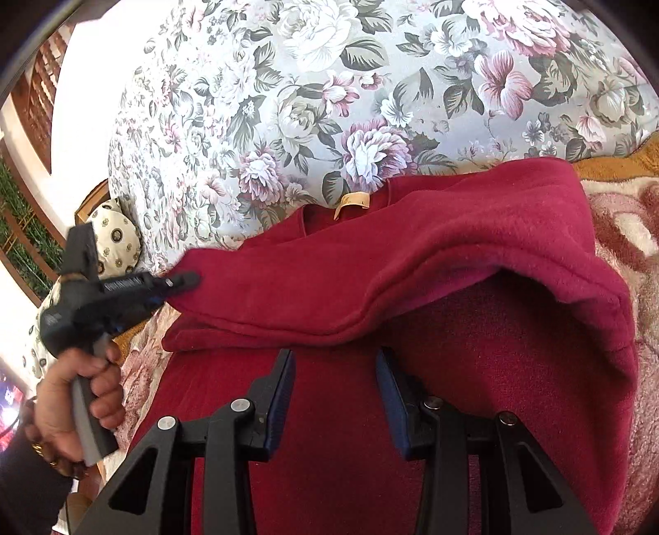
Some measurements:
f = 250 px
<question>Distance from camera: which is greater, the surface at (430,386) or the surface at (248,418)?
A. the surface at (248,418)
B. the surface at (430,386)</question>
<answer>B</answer>
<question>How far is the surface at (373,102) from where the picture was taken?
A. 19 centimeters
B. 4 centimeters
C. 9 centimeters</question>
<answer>A</answer>
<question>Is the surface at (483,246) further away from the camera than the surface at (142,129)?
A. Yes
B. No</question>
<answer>B</answer>
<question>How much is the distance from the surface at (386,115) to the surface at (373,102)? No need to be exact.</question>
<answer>2 centimeters</answer>
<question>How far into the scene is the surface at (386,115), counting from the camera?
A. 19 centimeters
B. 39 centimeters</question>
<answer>A</answer>
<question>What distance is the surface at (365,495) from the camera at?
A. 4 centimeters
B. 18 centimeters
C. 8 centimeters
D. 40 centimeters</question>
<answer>C</answer>
